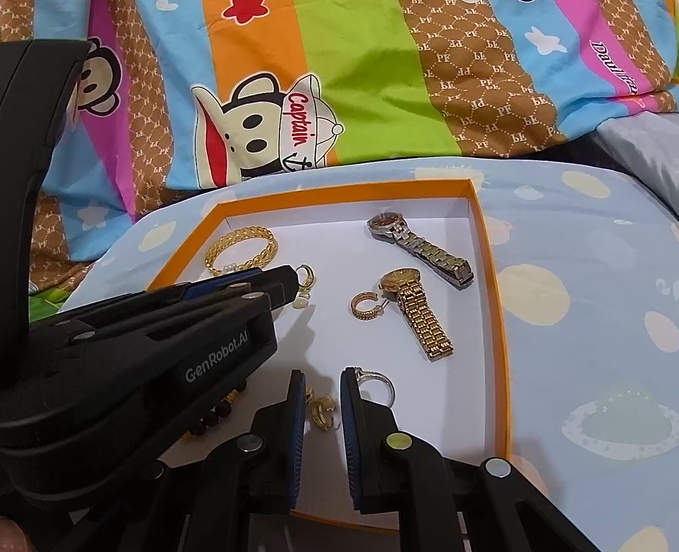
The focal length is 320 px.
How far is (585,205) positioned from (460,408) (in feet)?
0.684

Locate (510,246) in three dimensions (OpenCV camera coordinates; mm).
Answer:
(111, -21, 189)

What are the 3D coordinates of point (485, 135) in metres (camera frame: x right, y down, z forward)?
(0.181, -0.177, 0.346)

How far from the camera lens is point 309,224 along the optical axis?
25.5 centimetres

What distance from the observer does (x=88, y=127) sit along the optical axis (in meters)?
0.428

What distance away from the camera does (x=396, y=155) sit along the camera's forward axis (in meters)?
0.371

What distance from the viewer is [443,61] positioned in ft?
1.100

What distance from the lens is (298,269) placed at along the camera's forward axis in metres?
0.217

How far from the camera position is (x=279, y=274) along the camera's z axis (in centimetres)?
14.8

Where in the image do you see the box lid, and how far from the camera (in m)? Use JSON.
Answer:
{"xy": [498, 316], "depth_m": 0.118}

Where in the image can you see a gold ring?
(321,412)

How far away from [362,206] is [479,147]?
217 millimetres

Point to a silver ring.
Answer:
[376,384]

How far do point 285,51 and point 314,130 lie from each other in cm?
13.1

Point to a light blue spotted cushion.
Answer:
[607,316]

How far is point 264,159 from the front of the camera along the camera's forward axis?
392 mm

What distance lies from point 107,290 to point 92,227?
32.2cm

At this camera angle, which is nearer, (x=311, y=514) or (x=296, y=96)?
(x=311, y=514)

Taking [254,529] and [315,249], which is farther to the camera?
[315,249]

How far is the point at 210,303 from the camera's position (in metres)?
0.086

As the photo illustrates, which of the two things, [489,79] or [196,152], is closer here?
[489,79]
